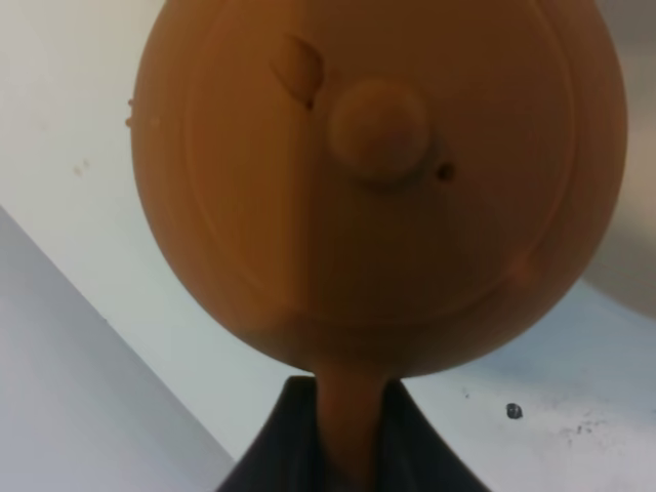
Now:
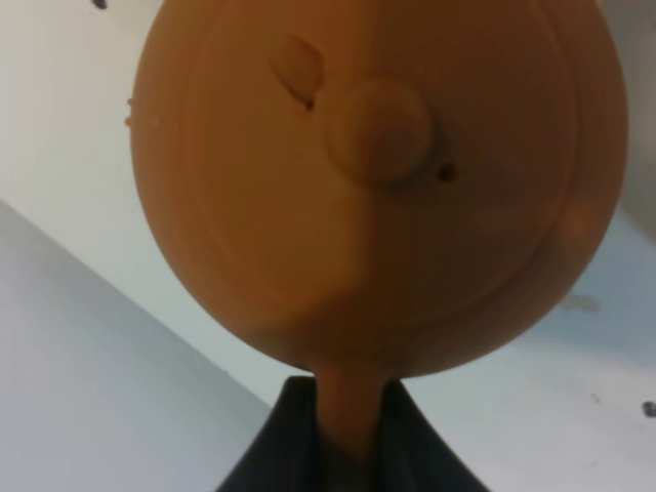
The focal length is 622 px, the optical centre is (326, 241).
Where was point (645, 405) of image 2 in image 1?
[509, 406]
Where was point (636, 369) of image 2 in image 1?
[509, 369]
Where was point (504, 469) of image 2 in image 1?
hidden
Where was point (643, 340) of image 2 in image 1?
[521, 342]
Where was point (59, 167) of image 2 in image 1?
out of view
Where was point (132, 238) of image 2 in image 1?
[33, 164]
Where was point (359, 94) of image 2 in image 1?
moved
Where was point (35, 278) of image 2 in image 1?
out of view
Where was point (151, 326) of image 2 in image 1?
[33, 264]
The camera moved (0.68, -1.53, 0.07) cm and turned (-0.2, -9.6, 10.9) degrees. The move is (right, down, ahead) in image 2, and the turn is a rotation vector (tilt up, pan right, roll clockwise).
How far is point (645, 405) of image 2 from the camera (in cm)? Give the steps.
Match in image 1: (509, 406)
Lens distortion: small
Corrected for the turn = (509, 406) rotated by (0.2, 9.6, -10.9) degrees = (659, 365)
Disparity in y = 365 - 405 = -40 px
Pixels from centre = 365 - 241 = 124 px
Depth = (focal length × move down - pixels from centre × move ahead) / disparity = (622 × (-1.53) - 124 × 0.07) / (-40) = (-951.66 - 8.68) / (-40) = -960.34 / (-40) = 24.0 cm
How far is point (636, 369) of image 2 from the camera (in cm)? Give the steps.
Match in image 1: (509, 369)
Lens distortion: small
Corrected for the turn = (509, 369) rotated by (0.2, 9.6, -10.9) degrees = (651, 326)
Disparity in y = 326 - 369 = -43 px
Pixels from centre = 326 - 241 = 85 px
Depth = (focal length × move down - pixels from centre × move ahead) / disparity = (622 × (-1.53) - 85 × 0.07) / (-43) = (-951.66 - 5.95) / (-43) = -957.61 / (-43) = 22.3 cm
